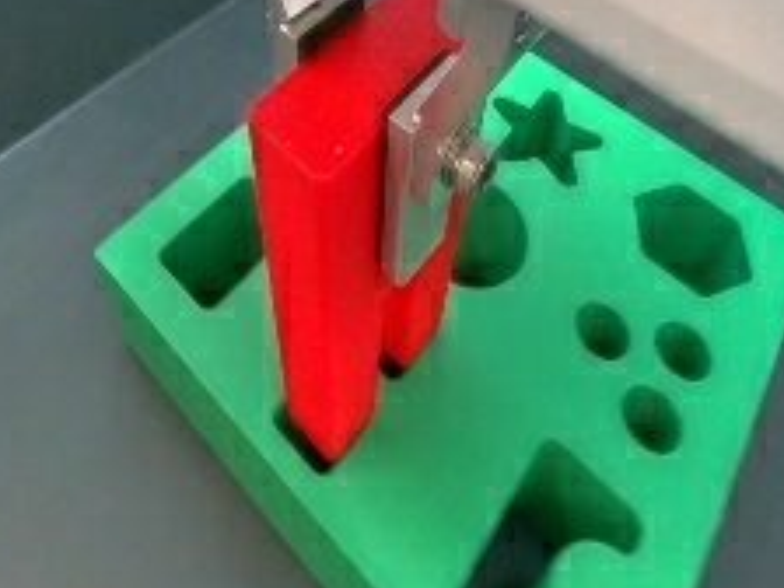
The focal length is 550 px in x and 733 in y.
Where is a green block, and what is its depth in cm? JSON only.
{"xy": [523, 530], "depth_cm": 22.7}
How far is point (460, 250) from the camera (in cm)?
28.2
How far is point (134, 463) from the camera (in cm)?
23.6
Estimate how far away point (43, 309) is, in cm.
27.1
